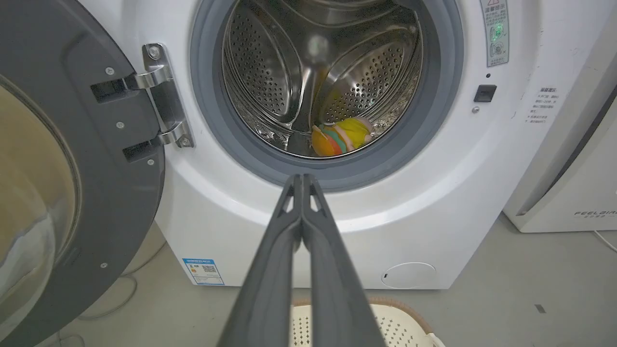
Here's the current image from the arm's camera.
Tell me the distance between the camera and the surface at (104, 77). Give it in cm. 23.5 cm
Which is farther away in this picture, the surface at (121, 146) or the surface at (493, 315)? the surface at (493, 315)
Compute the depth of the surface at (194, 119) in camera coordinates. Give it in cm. 33.6 cm
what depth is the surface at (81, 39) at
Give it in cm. 21.1 cm
